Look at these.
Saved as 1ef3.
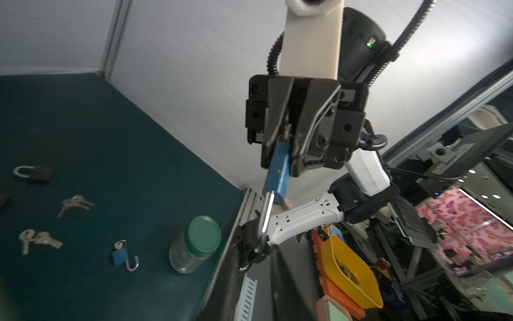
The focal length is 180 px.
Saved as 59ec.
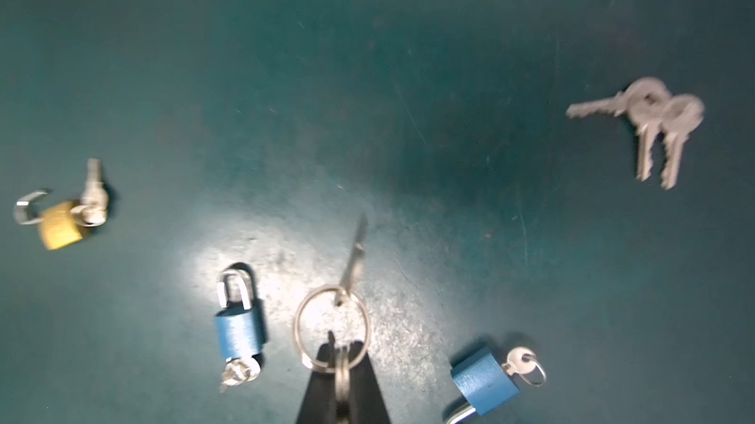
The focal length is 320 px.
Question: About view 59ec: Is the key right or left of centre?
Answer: Right

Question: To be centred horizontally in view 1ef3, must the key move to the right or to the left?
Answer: Right

